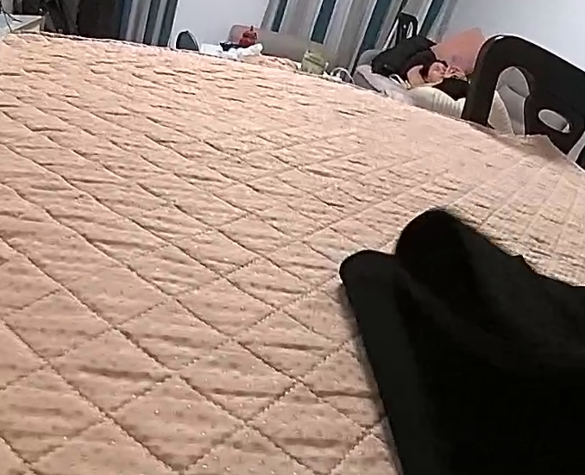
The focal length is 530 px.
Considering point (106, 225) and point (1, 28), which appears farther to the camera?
point (1, 28)

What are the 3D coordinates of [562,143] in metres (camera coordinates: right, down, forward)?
(0.479, -0.191, 0.859)

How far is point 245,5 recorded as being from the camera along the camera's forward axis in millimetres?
4063

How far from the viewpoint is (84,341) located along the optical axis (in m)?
0.168

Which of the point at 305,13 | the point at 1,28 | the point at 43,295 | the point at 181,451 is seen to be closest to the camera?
the point at 181,451

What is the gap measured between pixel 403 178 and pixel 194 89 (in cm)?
21.7

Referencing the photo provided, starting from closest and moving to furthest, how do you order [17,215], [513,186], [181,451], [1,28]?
[181,451]
[17,215]
[513,186]
[1,28]

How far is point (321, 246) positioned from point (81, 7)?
3924 millimetres

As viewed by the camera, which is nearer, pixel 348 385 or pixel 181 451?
pixel 181 451

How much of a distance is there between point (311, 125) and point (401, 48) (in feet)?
11.073

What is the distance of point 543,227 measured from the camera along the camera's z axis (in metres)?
0.441

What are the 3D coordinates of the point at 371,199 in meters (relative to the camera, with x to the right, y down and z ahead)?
(0.053, -0.026, 0.354)

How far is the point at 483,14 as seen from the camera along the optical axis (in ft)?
12.516

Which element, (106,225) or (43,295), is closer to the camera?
(43,295)

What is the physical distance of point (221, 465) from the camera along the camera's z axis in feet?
0.454

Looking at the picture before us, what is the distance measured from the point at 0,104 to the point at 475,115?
687 mm

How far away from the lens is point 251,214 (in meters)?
0.286

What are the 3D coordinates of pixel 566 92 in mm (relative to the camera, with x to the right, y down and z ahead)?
(480, -282, 836)

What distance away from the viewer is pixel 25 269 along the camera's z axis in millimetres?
192

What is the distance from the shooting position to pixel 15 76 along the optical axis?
0.426m

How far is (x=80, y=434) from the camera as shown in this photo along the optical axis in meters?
0.134

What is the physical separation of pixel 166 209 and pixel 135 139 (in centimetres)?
9.9
